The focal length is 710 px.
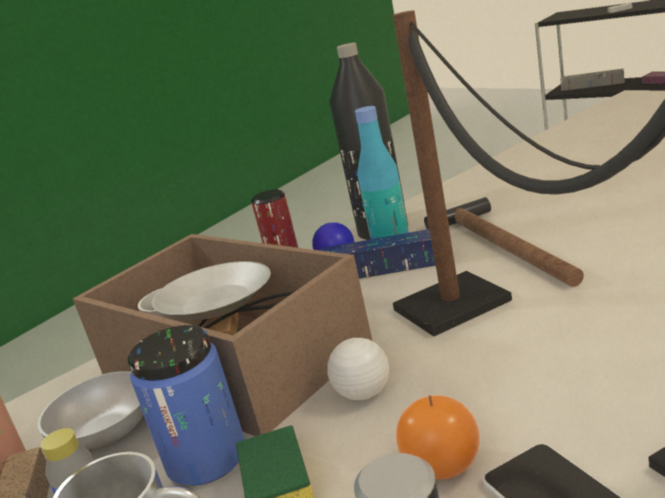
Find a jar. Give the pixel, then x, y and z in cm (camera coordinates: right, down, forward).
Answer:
[186,404], at (-13.5, 14.4, 65.8)

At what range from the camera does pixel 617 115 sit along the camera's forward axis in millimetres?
1527

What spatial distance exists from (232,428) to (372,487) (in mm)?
279

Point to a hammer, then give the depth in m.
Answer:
[511,241], 1.005 m

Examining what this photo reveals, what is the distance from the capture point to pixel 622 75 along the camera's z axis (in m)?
2.39

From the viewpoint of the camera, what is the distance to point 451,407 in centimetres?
62.1

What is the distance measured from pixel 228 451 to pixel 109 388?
242 millimetres

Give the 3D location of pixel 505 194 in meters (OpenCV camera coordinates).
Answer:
(0.302, -0.095, 1.241)

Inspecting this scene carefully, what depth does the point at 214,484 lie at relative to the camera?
0.70 meters

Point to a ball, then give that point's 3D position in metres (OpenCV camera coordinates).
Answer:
(357, 368), at (0.026, 0.124, 0.736)

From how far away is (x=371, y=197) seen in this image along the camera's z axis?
105.2 cm

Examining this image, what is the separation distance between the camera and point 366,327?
2.840 ft

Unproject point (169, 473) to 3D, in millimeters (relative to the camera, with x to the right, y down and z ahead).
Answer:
(-161, 221, 701)

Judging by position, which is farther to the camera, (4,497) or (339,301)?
(339,301)

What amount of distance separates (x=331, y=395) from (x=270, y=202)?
1.184ft

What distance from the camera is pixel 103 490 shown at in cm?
64.6

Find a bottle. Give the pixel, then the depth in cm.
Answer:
(378, 180), 103.6 cm

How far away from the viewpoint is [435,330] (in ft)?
2.81

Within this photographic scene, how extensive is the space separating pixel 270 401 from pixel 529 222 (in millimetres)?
559

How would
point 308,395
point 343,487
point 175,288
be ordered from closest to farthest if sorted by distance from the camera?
1. point 343,487
2. point 308,395
3. point 175,288

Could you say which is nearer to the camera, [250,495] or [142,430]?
[250,495]
